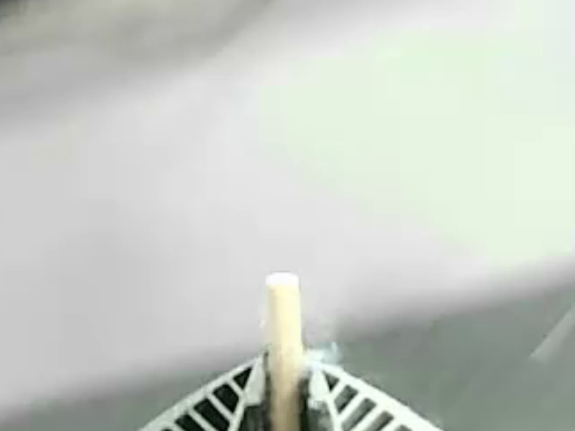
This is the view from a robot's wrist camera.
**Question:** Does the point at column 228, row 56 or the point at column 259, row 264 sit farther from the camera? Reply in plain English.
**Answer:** the point at column 259, row 264

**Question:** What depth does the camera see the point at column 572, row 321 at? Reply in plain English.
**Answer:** Depth: 0.472 metres.

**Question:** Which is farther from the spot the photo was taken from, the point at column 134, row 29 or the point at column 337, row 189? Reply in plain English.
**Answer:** That would be the point at column 337, row 189.

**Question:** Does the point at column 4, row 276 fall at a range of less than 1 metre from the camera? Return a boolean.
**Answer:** True

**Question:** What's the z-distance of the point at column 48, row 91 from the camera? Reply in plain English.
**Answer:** Estimated at 0.411 metres.

